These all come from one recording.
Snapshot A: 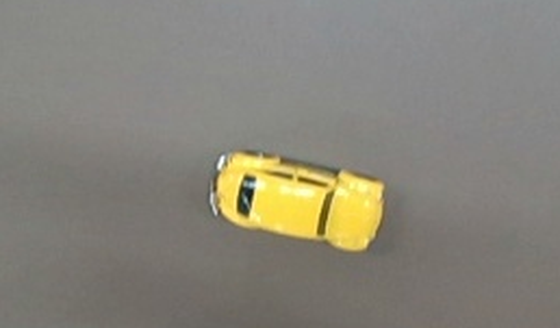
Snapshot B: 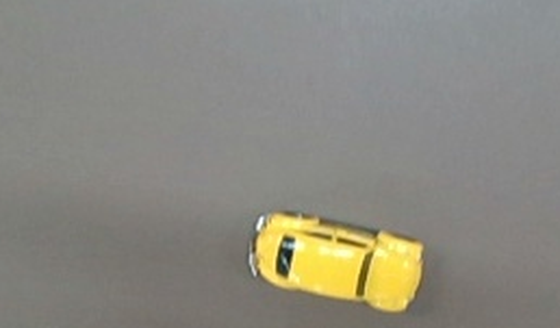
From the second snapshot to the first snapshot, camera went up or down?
Down.
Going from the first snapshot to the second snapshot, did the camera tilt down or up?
Up.
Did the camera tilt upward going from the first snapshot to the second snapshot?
Yes.
